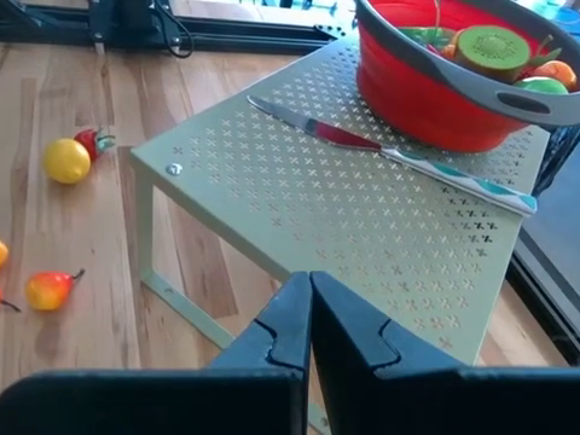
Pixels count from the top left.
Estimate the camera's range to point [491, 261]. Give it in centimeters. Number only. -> 25.5
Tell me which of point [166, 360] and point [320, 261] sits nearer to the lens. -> point [320, 261]
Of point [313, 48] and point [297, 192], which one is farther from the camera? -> point [313, 48]
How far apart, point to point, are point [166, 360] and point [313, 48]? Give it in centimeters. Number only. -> 58.1
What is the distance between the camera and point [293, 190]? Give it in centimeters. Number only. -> 25.3
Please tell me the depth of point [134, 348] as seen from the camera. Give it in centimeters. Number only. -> 31.1
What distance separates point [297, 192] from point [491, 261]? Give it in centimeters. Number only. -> 13.2
